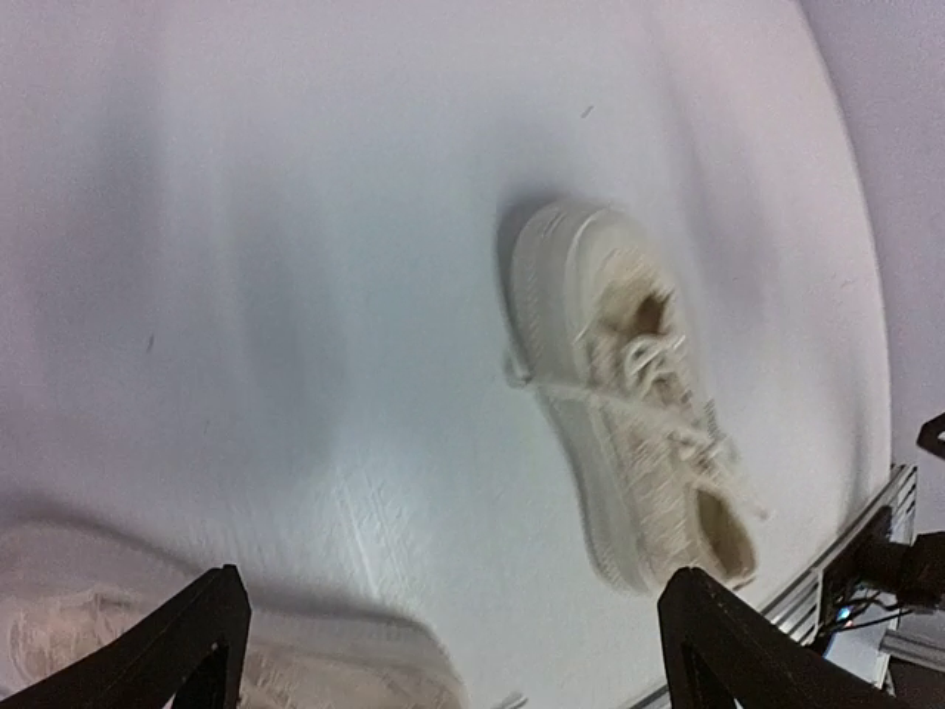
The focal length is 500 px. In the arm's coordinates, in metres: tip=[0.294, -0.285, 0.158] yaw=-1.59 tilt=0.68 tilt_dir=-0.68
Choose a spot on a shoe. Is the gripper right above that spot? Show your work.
Shoe: at (77, 587)
Spot straight below the gripper: (321, 474)
Gap right in the image ≈ -0.115 m
Gap up in the image ≈ -0.041 m
Image right, in the arm's axes = (cos(yaw), sin(yaw)) = (cos(-1.59), sin(-1.59)) = (-0.019, -1.000)
Image up, in the arm's axes = (-sin(yaw), cos(yaw)) = (1.000, -0.019)
Move = gap right × image right + gap up × image up = -0.115 × (-0.019, -1.000) + (-0.041) × (1.000, -0.019) = (-0.039, 0.116) m
Goal = tip + move = (0.294, -0.285) + (-0.039, 0.116) = (0.255, -0.169) m
Distance to move = √((-0.039)² + 0.116²) = 0.122 m
Lined up (within 0.02 m)? 0.122 ≥ 0.02, so no
